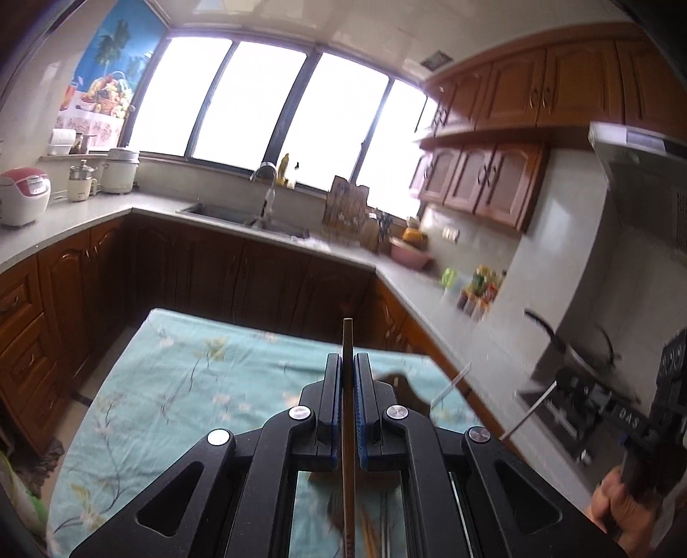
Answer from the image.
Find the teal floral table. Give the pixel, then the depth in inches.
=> 180,377, 16 inches
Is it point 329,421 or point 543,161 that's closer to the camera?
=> point 329,421
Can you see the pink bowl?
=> Yep.
